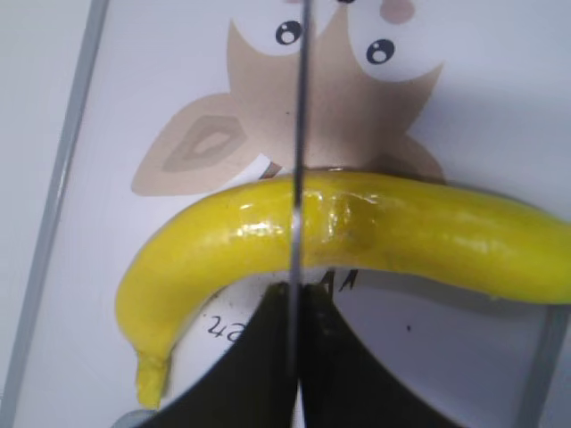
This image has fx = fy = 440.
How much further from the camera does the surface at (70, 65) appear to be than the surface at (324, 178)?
About 1.5 in.
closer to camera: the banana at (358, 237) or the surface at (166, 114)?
The banana at (358, 237).
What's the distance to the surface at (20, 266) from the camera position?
About 8.4 in from the camera.
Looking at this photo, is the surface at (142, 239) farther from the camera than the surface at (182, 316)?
yep
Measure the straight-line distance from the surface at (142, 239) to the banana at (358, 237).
About 4.0 in apart.
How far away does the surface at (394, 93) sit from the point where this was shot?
The camera is 6.8 in from the surface at (394, 93).
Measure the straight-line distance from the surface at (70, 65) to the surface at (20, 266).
They're about 3.9 in apart.
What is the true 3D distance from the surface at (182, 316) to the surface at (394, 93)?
I'd say 4.7 in.
